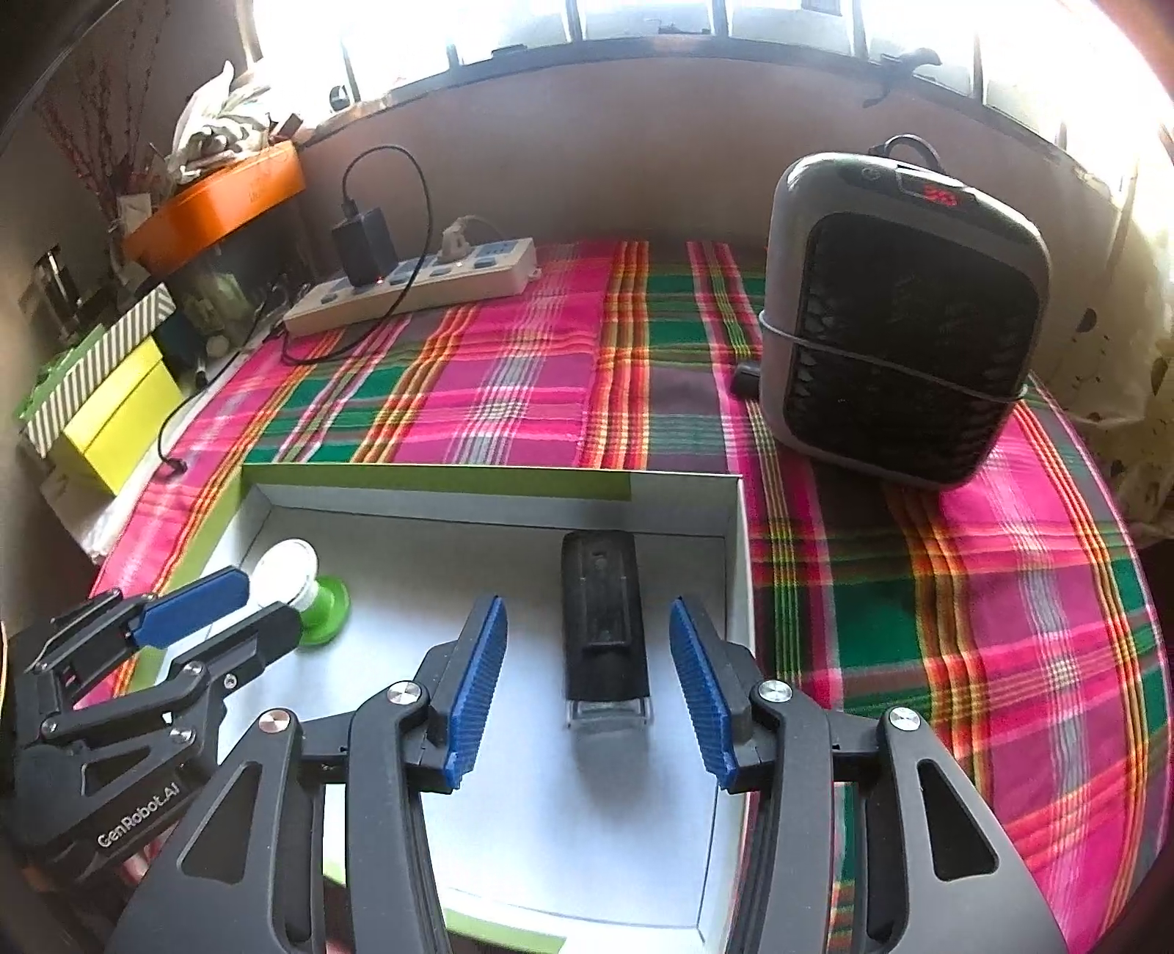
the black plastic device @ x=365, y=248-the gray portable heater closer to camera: gray portable heater
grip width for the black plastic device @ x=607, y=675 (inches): 0.9
